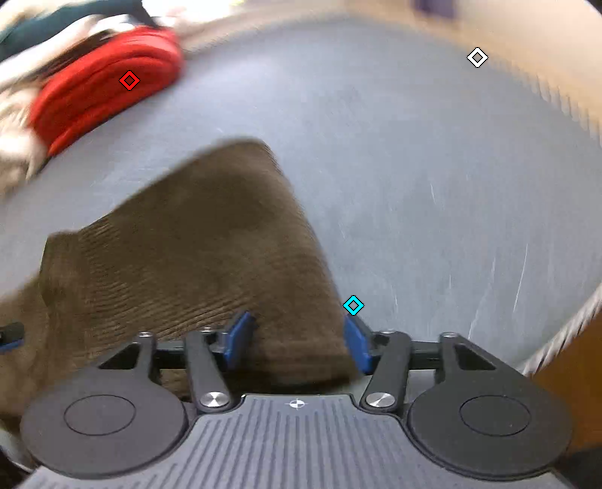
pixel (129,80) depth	66 centimeters
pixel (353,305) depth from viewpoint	20 centimeters
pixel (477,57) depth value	53 centimeters
